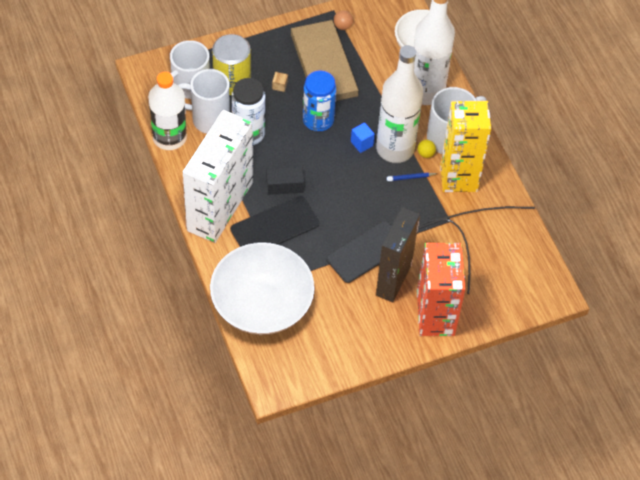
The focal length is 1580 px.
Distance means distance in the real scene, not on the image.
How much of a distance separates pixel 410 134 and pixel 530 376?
900 mm

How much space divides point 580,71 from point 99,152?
4.193ft

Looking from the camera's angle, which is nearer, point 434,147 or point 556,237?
point 434,147

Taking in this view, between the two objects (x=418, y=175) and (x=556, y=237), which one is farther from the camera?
(x=556, y=237)

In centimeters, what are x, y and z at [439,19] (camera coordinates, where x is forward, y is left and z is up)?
(298.2, -22.6, 41.7)

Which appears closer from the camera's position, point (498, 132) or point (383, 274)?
point (383, 274)

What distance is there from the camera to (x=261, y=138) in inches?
122.11

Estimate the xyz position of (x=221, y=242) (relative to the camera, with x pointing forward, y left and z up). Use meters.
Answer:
(2.990, 0.187, -0.005)

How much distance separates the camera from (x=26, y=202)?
3.89m

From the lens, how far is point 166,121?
301.6 cm

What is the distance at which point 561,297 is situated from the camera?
2952 mm

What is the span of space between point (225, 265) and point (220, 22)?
1.45 metres

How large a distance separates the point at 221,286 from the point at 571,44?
65.98 inches

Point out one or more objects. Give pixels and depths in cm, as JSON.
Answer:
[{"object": "ball", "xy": [426, 148], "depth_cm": 307.9}]

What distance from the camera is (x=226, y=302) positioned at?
114.17 inches

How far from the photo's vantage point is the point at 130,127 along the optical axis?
4.02 metres

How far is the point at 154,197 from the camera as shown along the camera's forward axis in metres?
3.91

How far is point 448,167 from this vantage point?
2.99 m
